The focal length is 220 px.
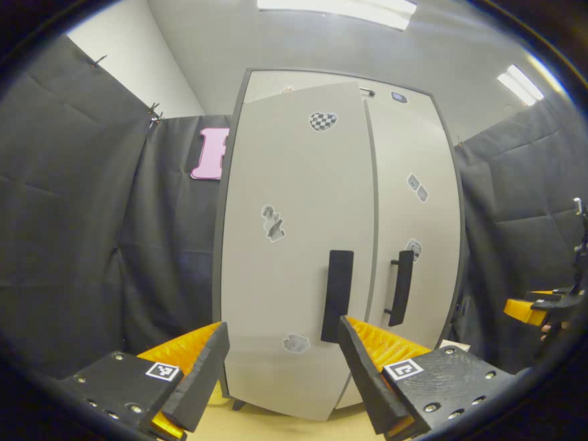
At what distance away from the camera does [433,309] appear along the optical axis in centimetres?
37.6

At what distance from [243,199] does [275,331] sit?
0.29 meters

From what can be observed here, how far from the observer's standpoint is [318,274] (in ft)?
1.17

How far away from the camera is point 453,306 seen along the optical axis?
376 millimetres

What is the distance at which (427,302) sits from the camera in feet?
1.23

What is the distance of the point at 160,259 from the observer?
815 mm

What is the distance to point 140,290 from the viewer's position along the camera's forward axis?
77.8cm

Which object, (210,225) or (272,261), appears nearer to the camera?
(272,261)

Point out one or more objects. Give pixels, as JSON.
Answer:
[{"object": "dark vertical handle", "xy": [337, 294]}]

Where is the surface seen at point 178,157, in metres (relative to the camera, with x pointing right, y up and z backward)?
(-0.576, 0.357, -0.913)

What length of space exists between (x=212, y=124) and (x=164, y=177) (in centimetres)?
40.7

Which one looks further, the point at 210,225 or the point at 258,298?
the point at 210,225

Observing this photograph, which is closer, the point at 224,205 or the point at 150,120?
the point at 224,205

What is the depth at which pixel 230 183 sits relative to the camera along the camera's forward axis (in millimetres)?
407

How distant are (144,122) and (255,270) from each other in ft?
3.88

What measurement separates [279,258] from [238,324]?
0.18 metres

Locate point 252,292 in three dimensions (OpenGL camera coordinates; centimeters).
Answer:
(-7.6, -15.4, -37.3)

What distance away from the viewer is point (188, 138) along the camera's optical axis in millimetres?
943
